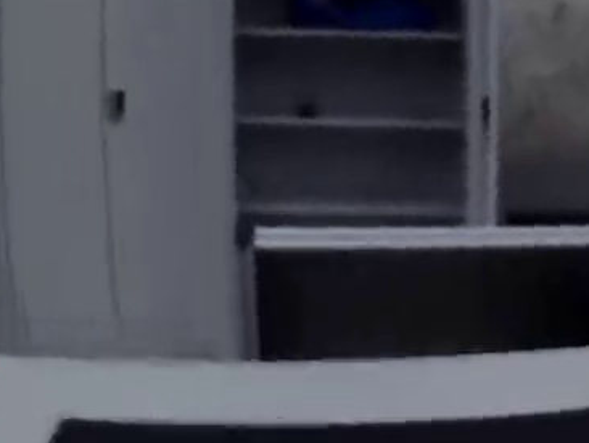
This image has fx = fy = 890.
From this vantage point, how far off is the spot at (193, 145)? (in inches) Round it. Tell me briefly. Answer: Seen from the camera, the spot at (193, 145) lies at a depth of 140 in.
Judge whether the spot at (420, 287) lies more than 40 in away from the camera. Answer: Yes.
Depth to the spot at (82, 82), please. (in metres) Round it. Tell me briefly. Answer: The spot at (82, 82) lies at roughly 3.55 m from the camera.
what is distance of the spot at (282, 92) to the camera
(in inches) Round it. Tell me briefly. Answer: The spot at (282, 92) lies at roughly 155 in from the camera.
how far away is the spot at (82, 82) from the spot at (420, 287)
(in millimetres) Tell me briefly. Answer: Measured point to point, the spot at (420, 287) and the spot at (82, 82) are 2260 mm apart.
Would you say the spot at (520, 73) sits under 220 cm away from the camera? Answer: No.
